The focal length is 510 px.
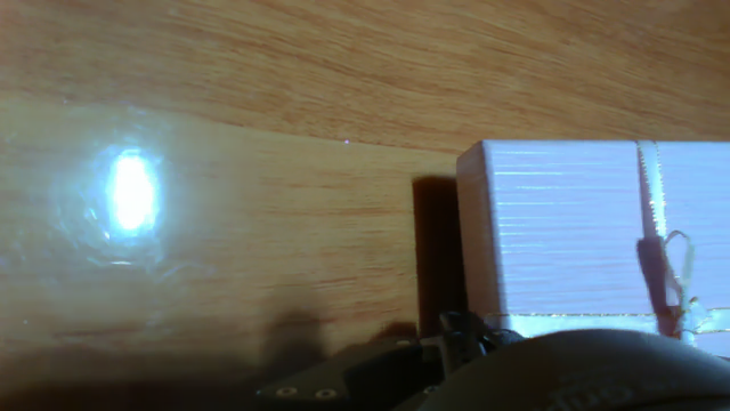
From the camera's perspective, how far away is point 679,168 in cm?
19.0

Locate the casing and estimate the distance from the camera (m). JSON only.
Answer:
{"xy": [570, 228], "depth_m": 0.173}

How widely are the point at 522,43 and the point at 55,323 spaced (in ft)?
0.856

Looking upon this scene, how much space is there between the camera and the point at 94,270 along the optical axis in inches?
6.91

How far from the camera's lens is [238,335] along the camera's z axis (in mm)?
196

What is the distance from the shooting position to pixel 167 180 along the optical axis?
19.1 cm

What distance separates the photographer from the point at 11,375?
160 millimetres

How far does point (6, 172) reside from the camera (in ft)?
0.548

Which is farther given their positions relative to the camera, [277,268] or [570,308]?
[277,268]

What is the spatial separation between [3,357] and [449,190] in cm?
18.8

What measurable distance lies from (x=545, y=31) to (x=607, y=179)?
0.158 m

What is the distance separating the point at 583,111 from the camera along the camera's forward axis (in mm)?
311

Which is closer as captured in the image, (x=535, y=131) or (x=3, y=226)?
(x=3, y=226)

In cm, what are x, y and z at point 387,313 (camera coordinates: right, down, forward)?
(0.7, 4.7, 22.9)

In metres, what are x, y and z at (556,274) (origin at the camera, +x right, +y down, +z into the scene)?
(0.060, 0.022, 0.170)

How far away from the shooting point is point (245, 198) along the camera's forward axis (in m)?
0.204

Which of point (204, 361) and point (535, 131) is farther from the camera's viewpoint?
point (535, 131)

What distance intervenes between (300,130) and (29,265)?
10.9cm
